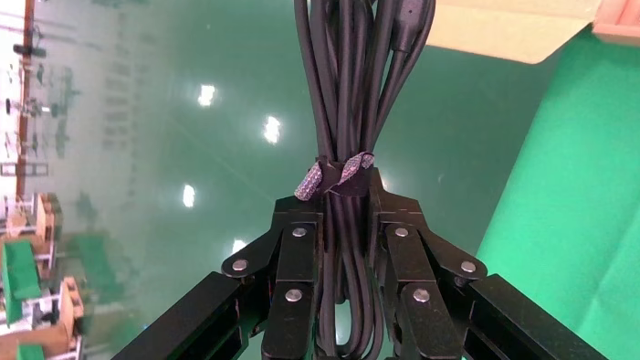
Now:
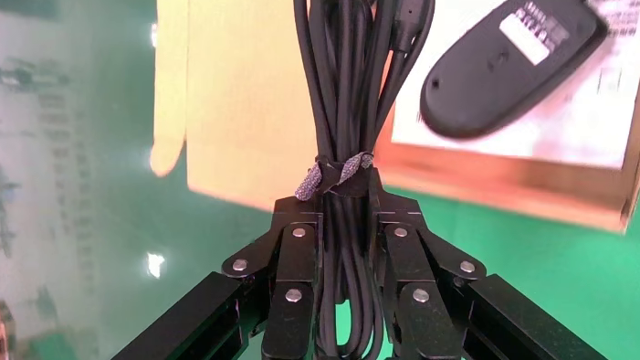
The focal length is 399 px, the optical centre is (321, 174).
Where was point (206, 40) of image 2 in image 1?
out of view
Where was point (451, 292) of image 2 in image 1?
on the gripper
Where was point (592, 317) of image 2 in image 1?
out of view
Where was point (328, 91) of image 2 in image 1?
moved
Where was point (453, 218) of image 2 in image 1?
out of view
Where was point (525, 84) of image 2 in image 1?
out of view
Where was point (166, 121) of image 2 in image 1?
out of view
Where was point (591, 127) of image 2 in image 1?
out of view
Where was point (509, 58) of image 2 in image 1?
out of view
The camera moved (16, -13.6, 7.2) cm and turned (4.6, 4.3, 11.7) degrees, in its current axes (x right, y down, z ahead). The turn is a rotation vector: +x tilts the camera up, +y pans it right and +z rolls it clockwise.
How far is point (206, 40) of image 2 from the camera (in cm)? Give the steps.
Same point in image 1: out of view, so can't triangulate
Depth by eye ≈ 36.0 cm
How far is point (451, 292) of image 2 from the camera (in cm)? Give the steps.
Same point in image 1: it moves with the camera, so can't triangulate
Depth by eye ≈ 10.8 cm
